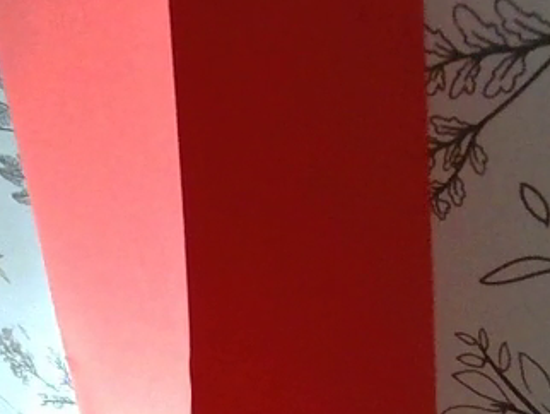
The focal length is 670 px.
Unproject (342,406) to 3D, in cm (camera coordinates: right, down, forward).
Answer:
(0.9, 2.8, 9.3)

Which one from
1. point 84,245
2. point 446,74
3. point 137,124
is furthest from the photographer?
point 84,245

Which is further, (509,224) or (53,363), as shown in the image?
(53,363)

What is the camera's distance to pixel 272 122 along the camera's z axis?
3.30 inches

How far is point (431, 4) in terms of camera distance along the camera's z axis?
0.077m

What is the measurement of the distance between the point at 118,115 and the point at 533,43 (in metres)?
0.070

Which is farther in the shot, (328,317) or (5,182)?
(5,182)

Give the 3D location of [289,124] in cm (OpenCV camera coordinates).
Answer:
(0.2, -1.0, 8.4)

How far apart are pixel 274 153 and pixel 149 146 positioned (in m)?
0.036

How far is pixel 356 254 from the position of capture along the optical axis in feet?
0.286

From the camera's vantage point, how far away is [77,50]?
0.395ft

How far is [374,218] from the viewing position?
86 mm

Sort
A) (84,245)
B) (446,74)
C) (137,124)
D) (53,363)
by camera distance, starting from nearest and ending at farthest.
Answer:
(446,74) → (137,124) → (84,245) → (53,363)

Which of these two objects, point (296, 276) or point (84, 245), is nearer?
point (296, 276)

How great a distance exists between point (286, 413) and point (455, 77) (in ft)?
0.160

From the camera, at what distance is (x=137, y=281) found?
12.8cm

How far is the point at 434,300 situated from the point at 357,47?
0.033 m

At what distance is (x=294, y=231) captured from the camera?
0.285ft

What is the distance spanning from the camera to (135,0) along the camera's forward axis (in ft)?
0.345

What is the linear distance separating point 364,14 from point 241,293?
0.037m

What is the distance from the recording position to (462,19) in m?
0.075

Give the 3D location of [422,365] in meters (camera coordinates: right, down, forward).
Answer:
(0.019, 0.021, 0.091)

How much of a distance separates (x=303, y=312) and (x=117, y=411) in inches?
3.22
